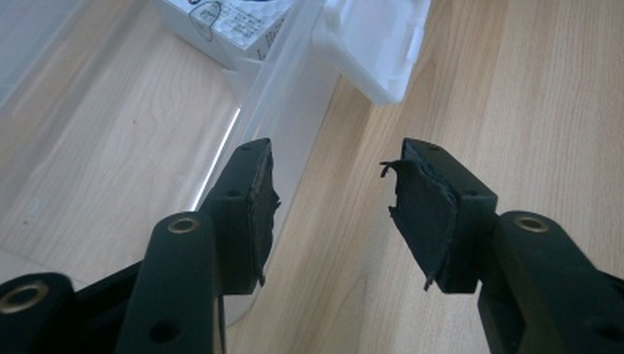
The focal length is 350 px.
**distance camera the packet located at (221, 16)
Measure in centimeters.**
20.0

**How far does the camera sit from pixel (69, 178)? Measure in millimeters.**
212

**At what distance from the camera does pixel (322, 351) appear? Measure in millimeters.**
167

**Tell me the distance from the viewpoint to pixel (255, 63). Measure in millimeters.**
203

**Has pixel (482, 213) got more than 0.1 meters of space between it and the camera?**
no

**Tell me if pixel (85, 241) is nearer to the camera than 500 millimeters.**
yes

